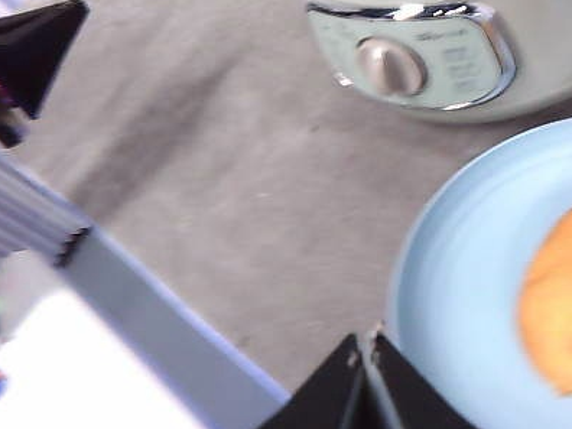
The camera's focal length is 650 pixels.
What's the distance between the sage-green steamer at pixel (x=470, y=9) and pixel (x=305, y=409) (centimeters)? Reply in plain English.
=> The distance separating the sage-green steamer at pixel (x=470, y=9) and pixel (x=305, y=409) is roughly 26 cm.
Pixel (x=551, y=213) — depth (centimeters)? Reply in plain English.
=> The distance between the camera and pixel (x=551, y=213) comes out to 34 cm.
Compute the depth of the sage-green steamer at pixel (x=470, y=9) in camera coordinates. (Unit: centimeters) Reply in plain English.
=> The distance between the camera and the sage-green steamer at pixel (x=470, y=9) comes out to 30 cm.
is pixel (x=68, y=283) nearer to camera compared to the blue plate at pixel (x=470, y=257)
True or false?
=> false
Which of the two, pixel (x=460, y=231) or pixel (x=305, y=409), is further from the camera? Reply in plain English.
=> Of pixel (x=460, y=231) and pixel (x=305, y=409), the more distant from the viewpoint is pixel (x=460, y=231).
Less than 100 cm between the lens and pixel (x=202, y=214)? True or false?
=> true
